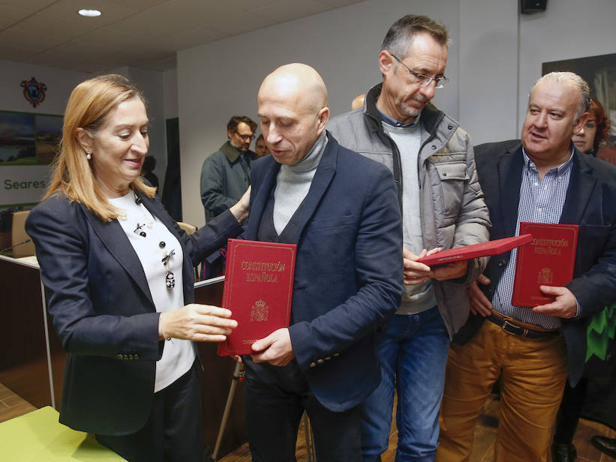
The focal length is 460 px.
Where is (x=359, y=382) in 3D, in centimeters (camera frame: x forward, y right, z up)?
(125, 14, -41)

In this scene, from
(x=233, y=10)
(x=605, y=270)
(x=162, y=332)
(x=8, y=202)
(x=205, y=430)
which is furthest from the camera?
(x=8, y=202)

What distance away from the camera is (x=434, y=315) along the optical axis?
155cm

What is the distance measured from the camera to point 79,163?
4.06ft

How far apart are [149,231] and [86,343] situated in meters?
0.35

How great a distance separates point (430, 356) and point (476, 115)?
292 cm

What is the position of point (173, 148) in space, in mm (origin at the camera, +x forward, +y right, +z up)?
(7424, -2153, 1329)

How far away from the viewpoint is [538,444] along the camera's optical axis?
1753 mm

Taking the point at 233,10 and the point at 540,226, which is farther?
the point at 233,10

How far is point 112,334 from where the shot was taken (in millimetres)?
1102

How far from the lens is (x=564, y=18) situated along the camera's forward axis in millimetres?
3505

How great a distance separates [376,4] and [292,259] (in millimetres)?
4097

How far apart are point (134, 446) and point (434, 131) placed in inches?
51.9

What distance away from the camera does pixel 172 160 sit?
7.01 meters

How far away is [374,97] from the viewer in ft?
5.22

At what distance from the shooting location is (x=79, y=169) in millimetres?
1235

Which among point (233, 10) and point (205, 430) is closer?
point (205, 430)

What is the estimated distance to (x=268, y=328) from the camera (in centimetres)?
116

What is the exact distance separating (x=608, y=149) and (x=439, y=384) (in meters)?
2.75

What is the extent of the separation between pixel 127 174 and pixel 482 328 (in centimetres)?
138

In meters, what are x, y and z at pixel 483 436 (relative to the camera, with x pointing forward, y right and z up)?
(2.65, 1.00, -1.18)

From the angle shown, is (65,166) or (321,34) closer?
(65,166)

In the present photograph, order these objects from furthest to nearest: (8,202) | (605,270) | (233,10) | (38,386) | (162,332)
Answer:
1. (8,202)
2. (233,10)
3. (38,386)
4. (605,270)
5. (162,332)
